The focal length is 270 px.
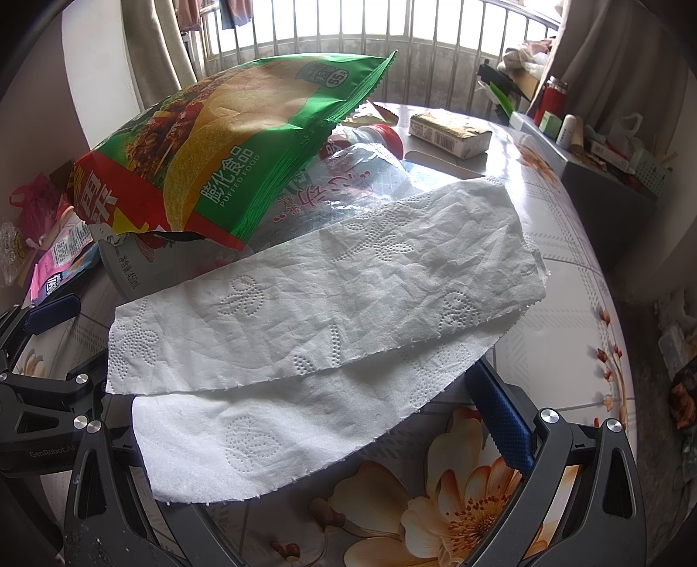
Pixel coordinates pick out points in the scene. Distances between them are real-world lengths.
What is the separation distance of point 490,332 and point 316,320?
55 millimetres

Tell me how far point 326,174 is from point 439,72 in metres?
1.86

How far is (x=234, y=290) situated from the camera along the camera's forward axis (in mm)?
80

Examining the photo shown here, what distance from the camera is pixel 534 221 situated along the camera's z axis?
0.16m

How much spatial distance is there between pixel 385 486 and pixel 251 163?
5.12 inches

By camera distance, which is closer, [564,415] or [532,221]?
[564,415]

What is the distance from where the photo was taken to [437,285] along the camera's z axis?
8.2 centimetres

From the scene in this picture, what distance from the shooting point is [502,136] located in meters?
0.26

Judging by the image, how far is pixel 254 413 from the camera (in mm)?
65

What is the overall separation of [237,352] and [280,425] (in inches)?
0.95

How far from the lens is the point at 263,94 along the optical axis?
93 millimetres

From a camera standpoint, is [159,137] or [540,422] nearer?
[540,422]

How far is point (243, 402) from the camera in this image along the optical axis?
0.219 feet

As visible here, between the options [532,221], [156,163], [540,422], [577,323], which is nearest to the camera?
[540,422]

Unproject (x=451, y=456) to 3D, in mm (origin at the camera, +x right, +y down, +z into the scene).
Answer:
(41, 69, 87)

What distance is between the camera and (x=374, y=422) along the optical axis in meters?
0.07

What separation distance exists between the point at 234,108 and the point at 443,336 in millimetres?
118

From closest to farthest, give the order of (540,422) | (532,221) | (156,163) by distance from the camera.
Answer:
(540,422), (156,163), (532,221)

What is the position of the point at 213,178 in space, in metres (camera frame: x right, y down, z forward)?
(-0.050, -0.039, 0.085)

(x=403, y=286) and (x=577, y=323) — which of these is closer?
(x=403, y=286)

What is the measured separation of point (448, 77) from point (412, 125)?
1707 mm

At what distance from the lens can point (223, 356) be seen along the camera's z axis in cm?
7.1

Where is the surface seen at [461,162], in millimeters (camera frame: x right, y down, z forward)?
(101, -110, 211)
